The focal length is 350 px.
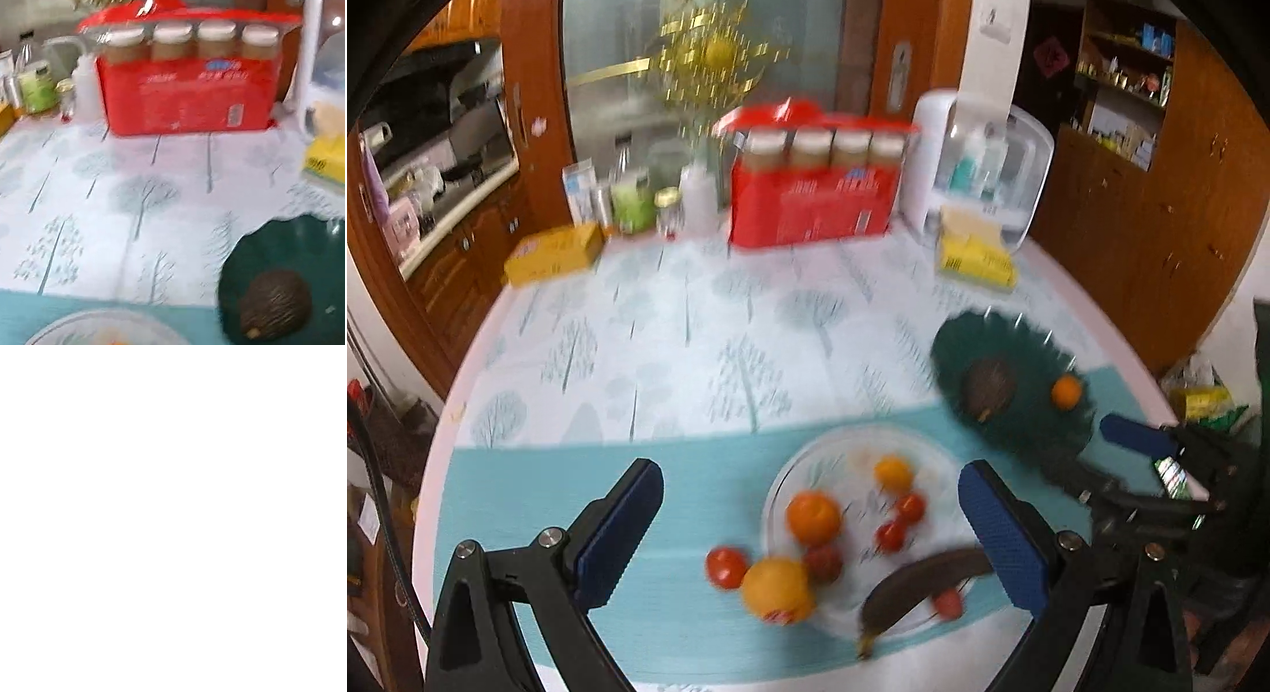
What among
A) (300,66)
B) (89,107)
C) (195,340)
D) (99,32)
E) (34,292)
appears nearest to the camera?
(195,340)

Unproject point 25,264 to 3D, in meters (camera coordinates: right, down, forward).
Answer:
(-0.177, 0.100, 0.372)

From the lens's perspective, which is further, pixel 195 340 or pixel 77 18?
pixel 77 18

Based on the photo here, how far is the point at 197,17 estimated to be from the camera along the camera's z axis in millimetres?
477

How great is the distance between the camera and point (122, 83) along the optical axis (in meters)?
0.511

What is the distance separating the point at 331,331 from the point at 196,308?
136 millimetres

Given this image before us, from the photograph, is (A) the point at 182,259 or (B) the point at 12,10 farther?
(B) the point at 12,10

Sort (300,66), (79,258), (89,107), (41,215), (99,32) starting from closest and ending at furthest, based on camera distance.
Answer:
(79,258), (41,215), (99,32), (300,66), (89,107)

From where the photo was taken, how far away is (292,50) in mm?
610

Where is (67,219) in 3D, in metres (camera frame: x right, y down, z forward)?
(-0.136, 0.057, 0.429)

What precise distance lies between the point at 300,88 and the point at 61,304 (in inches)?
18.26

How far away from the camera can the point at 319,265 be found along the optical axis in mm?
341

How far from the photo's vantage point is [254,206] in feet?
1.420

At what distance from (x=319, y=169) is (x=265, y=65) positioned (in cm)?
18.1

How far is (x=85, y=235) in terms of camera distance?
40.3 cm

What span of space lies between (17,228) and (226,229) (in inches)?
10.77

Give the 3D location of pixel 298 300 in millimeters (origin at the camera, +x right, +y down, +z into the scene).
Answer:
(107, 104, 257)

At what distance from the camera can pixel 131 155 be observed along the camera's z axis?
1.777 feet

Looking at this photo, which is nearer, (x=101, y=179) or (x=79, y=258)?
(x=79, y=258)

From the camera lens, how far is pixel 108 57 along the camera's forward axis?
49.0 centimetres

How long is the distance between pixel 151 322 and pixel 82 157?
32.5cm

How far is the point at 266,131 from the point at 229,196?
19.7 cm

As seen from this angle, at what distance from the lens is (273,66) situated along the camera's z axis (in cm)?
51.2
